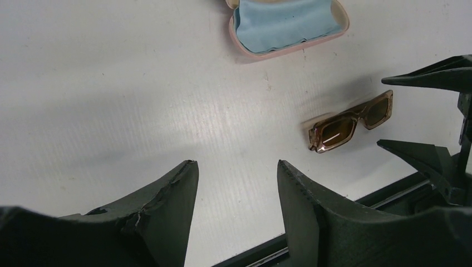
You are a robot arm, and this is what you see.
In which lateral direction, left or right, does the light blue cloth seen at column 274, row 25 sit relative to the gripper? right
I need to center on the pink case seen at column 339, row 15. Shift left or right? right
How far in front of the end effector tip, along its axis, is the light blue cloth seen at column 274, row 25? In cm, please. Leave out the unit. 20.6
